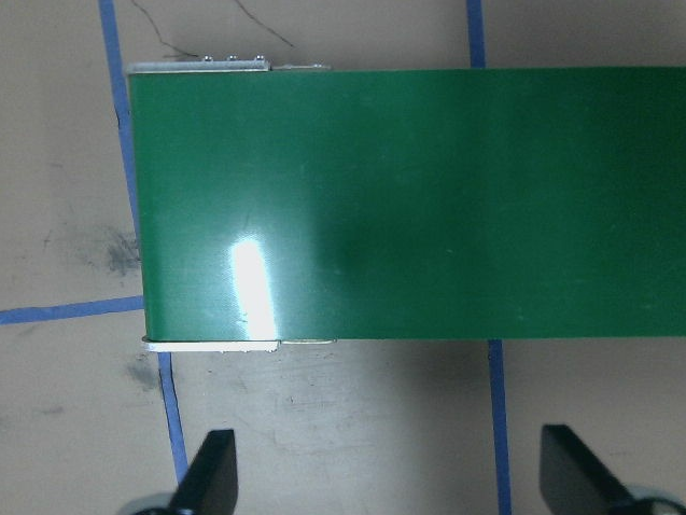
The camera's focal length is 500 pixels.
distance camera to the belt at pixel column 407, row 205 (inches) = 11
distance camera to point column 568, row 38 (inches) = 13
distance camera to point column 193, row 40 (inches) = 13
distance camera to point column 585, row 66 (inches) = 13
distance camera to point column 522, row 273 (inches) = 11
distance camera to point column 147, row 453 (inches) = 15
